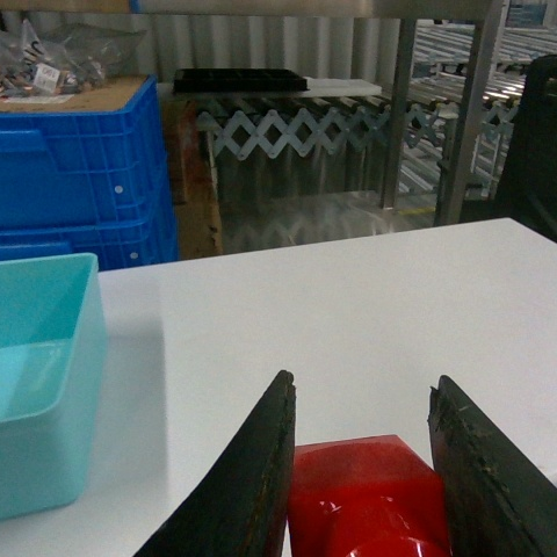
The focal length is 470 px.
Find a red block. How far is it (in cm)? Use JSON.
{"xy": [367, 503], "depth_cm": 8.3}
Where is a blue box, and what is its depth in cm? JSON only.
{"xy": [16, 384], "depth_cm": 45.5}
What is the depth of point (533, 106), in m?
1.075
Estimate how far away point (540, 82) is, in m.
1.037
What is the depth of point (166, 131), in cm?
103.9
